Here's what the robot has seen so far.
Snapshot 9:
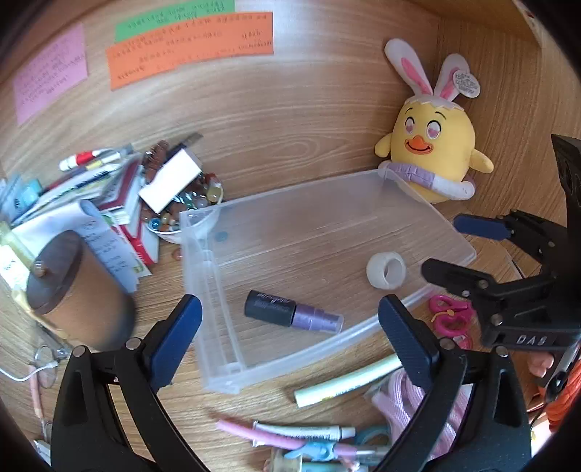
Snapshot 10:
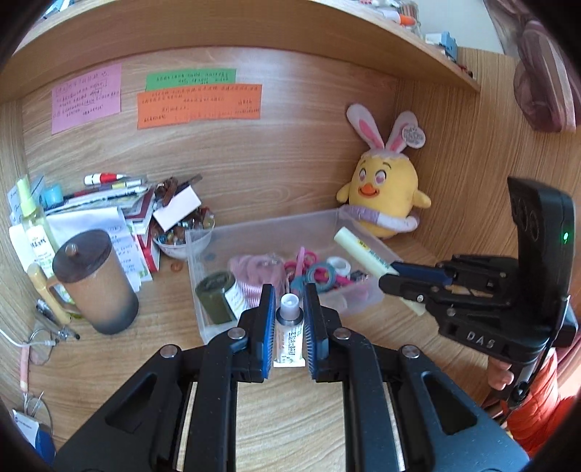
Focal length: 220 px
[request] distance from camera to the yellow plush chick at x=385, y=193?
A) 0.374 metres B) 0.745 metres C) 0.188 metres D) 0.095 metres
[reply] A)
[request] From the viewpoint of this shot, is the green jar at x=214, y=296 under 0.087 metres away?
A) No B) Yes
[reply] A)
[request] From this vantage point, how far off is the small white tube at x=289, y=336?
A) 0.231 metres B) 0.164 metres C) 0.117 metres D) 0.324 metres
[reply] C)
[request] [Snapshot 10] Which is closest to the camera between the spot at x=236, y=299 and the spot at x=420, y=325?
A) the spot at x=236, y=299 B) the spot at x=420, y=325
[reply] A)
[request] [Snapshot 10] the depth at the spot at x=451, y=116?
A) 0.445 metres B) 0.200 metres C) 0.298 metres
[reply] C)
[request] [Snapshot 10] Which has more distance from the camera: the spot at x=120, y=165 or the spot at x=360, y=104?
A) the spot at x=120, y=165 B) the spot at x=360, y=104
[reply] B)
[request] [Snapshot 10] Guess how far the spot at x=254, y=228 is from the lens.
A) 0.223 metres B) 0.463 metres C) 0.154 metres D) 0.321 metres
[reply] D)
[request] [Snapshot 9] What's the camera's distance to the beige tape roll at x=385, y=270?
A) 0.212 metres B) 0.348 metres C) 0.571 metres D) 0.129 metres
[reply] A)
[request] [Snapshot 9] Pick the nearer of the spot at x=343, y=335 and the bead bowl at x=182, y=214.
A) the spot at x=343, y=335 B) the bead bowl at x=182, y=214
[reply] A)
